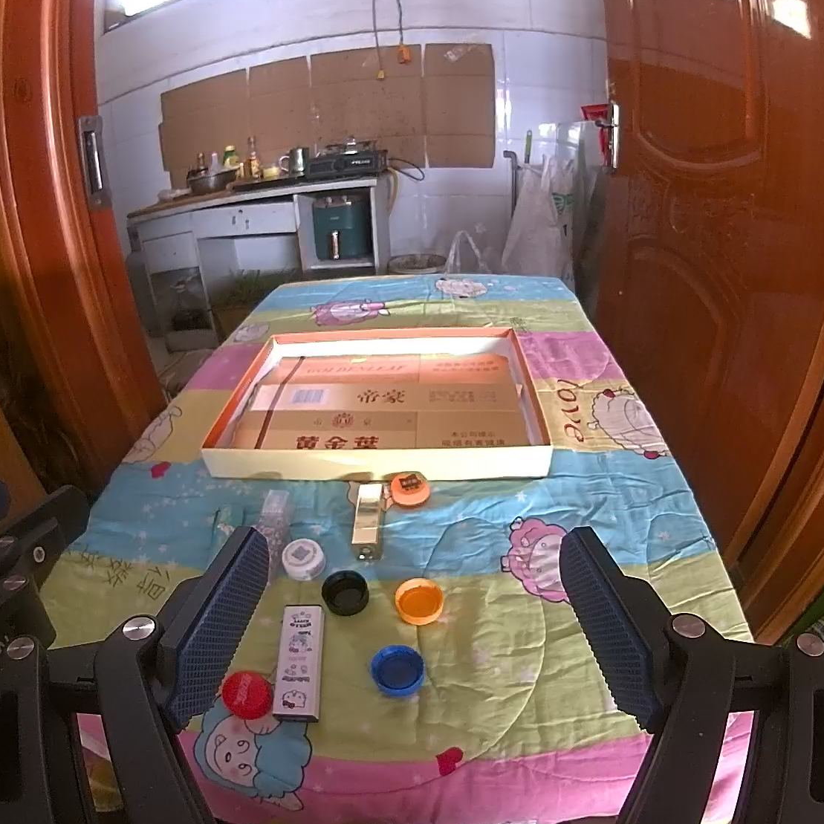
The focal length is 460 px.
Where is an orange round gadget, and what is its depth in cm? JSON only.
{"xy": [419, 597], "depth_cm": 27.9}
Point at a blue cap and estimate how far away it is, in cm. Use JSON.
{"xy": [398, 670], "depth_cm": 23.3}
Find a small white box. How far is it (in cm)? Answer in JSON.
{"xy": [299, 657], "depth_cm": 23.7}
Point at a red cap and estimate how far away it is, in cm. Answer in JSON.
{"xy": [246, 694], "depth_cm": 21.3}
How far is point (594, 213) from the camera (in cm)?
160.0
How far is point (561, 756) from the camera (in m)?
0.18
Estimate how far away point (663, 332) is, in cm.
85.4
